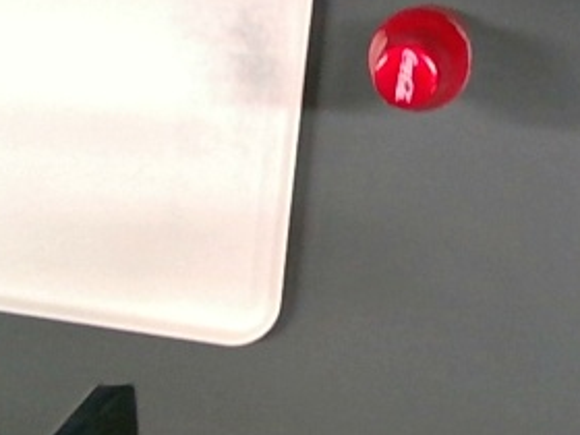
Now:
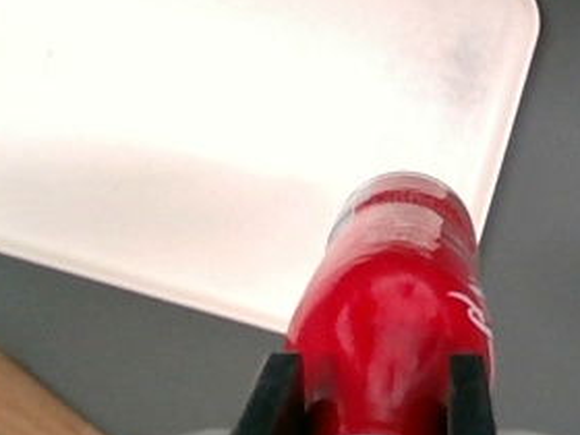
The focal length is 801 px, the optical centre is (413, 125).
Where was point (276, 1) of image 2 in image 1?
[52, 0]
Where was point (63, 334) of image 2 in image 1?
out of view
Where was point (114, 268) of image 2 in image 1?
out of view
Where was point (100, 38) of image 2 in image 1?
out of view
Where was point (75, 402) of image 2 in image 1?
out of view
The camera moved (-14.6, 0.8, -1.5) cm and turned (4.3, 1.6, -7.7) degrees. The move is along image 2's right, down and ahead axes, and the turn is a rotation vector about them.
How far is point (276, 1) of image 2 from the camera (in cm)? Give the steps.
Match in image 1: (52, 0)
Lens distortion: small
Corrected for the turn = (52, 0) rotated by (-4.3, -1.6, 7.7) degrees = (45, 11)
Shift in x = 45 − 276 = -231 px
Pixels from centre = 45 − 413 = -368 px
Depth = (focal length × move right − pixels from centre × move ahead) / shift = (801 × (-14.6) − (-368) × (-1.5)) / (-231) = (-11694.6 − 552) / (-231) = -12246.6 / (-231) = 53.0 cm
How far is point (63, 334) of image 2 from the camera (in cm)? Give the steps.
Match in image 1: out of view, so can't triangulate
Depth ≈ 54.7 cm
